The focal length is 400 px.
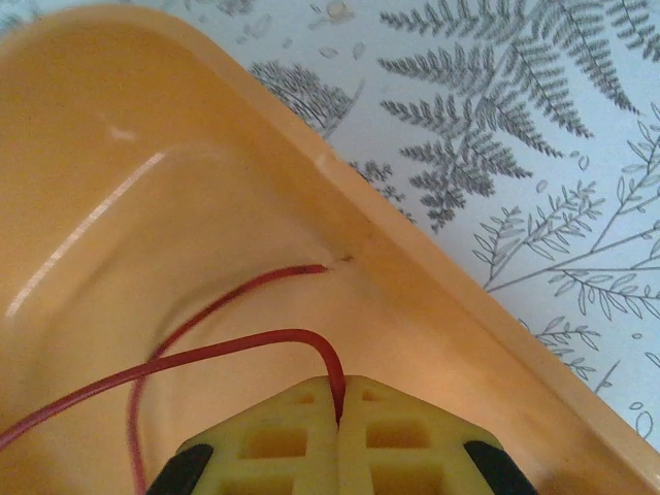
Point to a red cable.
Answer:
(207, 356)

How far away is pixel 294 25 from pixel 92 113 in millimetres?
87

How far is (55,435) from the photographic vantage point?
0.154 metres

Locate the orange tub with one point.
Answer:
[443, 310]

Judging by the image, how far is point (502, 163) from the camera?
147mm

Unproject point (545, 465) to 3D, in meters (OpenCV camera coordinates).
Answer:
(0.068, 0.070, 0.128)

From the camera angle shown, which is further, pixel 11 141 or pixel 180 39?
pixel 11 141

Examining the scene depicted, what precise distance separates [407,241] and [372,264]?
56mm

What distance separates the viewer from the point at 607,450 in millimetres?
74

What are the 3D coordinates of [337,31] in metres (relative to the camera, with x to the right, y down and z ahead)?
(0.002, -0.088, 0.163)

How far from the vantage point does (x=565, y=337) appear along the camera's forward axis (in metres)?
0.136

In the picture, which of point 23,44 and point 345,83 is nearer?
point 23,44

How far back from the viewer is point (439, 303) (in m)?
0.096

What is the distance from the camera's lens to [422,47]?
0.157 metres

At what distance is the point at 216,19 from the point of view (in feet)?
0.565

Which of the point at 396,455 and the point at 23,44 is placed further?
the point at 23,44

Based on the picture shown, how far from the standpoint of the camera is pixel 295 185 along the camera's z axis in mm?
136

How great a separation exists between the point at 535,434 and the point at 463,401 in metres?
0.024

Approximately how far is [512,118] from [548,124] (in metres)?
0.013
